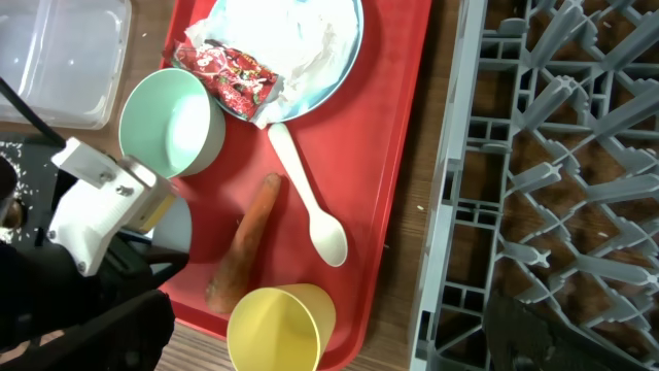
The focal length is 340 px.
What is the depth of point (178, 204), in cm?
33.8
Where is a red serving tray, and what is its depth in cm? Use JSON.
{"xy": [348, 135], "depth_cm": 33.3}
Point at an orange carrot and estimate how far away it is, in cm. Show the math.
Position in the image: (228, 284)
Edge pixels: (215, 312), (279, 187)
Apparent size = √((279 - 215)² + (312 - 187)²) = 140 px
Actual size ≈ 13.3 cm
Depth = focal length × actual size / apparent size = 340 × 13.3 / 140 = 32.3 cm
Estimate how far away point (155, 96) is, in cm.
36.8
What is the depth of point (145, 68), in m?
0.427
